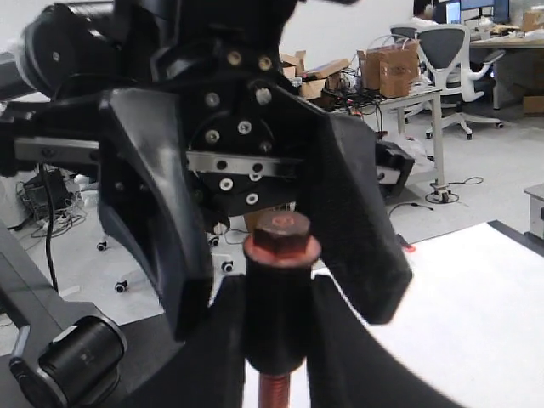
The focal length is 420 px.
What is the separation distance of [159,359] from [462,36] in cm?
334.2

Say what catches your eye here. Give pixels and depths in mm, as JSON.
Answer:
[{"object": "black sleeve", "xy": [274, 306], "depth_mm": 103}]

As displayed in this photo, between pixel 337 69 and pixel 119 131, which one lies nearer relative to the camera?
pixel 119 131

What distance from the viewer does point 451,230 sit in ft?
7.161

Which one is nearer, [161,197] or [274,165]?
[161,197]

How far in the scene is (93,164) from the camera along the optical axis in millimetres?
147

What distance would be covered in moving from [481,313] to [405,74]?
203.0 centimetres

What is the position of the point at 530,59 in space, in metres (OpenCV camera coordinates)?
(2.254, -1.122, 3.707)

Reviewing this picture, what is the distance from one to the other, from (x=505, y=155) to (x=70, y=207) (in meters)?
3.437

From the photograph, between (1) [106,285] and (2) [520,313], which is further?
(1) [106,285]

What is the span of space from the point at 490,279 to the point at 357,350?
2.188ft

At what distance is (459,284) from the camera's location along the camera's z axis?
659mm

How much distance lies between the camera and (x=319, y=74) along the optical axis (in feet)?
8.120

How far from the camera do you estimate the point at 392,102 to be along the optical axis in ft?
7.820

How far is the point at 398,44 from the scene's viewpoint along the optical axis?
7.957 ft

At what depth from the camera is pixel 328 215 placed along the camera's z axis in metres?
0.129

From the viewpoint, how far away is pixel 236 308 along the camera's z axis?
101 millimetres

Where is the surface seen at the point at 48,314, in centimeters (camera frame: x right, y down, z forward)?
(-24.2, 13.6, 44.7)
